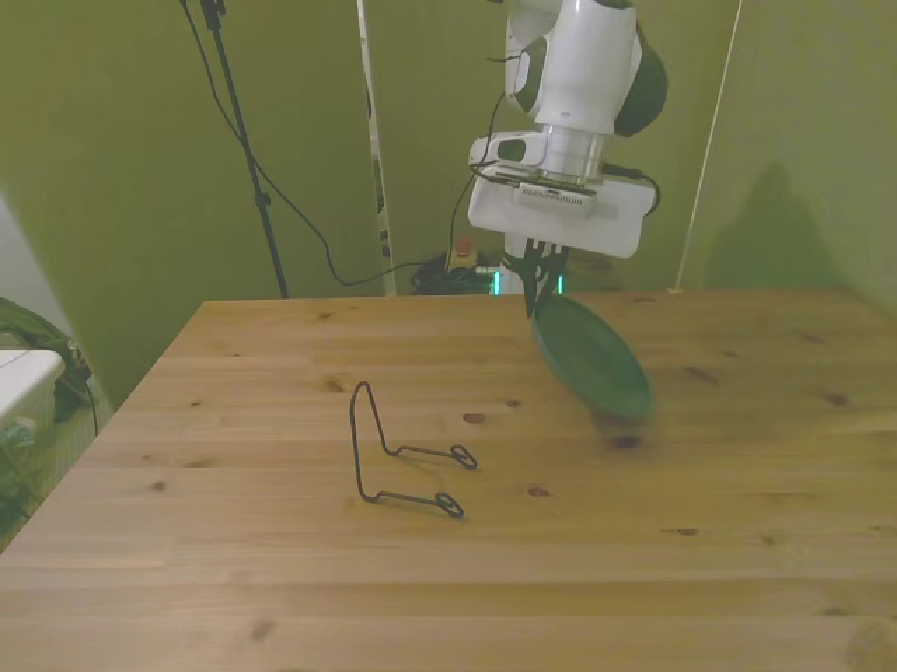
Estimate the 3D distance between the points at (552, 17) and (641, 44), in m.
0.160
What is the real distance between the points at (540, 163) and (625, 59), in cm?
12.6
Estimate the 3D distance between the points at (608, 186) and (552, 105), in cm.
10.5
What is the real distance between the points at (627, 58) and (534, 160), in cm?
13.0
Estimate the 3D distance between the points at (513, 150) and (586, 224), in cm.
11.6
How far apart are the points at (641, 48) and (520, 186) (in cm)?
23.4
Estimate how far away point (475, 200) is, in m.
0.634
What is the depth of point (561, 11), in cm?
55.1
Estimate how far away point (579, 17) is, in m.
0.528
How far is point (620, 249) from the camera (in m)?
0.610
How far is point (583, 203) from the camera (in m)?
0.607
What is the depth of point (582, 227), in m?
0.613
